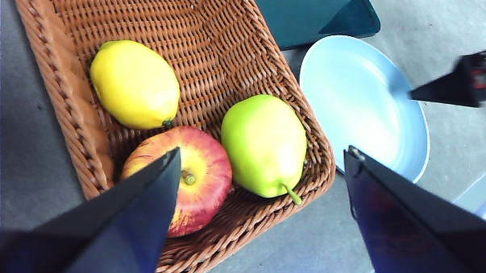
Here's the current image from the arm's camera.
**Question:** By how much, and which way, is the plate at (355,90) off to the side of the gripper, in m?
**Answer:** I'd say 0.119m to the right.

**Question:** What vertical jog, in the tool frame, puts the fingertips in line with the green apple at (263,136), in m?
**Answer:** It's 0.062m down in the gripper's frame.

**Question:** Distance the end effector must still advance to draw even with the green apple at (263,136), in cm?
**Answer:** I'd say 13.1cm.

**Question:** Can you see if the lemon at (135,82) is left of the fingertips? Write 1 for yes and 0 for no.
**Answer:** 1

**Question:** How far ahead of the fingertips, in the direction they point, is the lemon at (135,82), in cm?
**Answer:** Looks like 13.8cm.

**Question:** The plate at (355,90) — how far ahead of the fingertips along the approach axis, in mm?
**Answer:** It's 325mm.

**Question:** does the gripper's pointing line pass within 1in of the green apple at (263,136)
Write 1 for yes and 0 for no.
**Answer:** 0

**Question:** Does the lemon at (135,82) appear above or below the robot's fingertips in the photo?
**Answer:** The lemon at (135,82) appears above the robot's fingertips in the photo.

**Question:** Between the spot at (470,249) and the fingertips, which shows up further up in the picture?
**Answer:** The fingertips are further up in the picture.

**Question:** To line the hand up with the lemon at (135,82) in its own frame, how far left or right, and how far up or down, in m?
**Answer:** It's 0.095m to the left and 0.021m down.

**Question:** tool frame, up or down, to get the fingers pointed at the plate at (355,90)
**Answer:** The gripper should go down.

